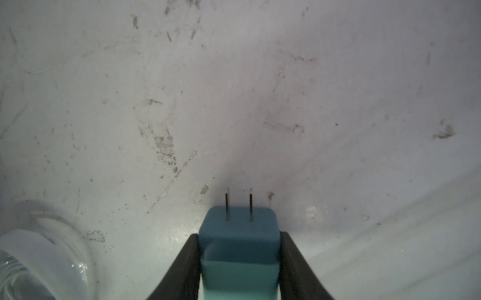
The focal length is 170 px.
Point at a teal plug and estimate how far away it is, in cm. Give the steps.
Location: (239, 234)
Edges: (199, 244), (280, 244)
Span in pixels = 280 − 199 = 81 px
True span ≈ 3.9 cm
Distance = focal length × true span / span in pixels = 170 × 3.9 / 81 = 8.2 cm
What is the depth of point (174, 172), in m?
0.108
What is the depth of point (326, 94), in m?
0.091
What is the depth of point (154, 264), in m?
0.119
